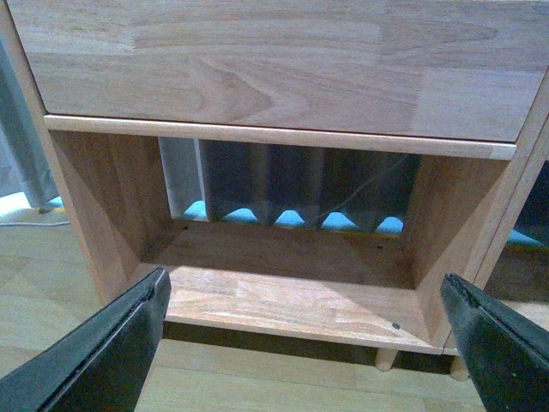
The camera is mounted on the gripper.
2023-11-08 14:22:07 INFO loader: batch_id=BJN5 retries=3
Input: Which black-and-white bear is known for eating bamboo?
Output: The giant panda
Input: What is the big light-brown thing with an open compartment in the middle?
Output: A wooden shelf unit
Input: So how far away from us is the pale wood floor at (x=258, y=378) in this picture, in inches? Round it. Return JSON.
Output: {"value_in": 26}
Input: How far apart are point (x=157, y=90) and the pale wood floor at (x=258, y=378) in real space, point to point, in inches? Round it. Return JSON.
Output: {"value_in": 21}
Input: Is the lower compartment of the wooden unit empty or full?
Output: Empty
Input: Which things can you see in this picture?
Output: A wooden shelf unit, curtains, a floor, a thin cable and two gripper fingers
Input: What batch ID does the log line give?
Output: BJN5
